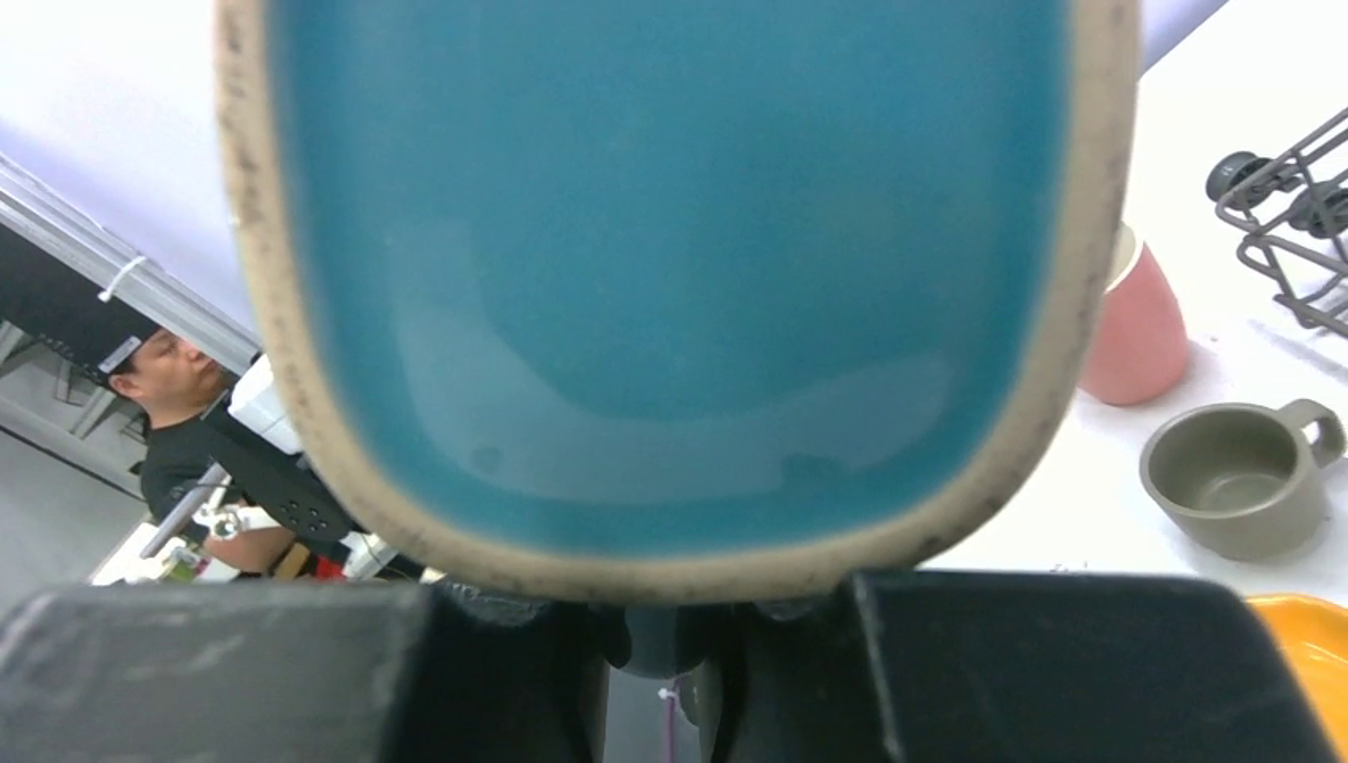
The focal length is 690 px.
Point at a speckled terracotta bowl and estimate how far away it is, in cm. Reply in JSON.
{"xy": [676, 247], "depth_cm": 5.4}
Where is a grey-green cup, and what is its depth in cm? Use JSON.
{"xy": [1232, 461], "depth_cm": 35.2}
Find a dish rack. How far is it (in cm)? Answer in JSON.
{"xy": [1251, 175], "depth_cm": 36.1}
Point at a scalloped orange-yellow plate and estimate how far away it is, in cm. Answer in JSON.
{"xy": [1307, 620], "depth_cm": 26.7}
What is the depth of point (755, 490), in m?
0.060
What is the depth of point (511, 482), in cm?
6.0
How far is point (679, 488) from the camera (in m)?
0.060
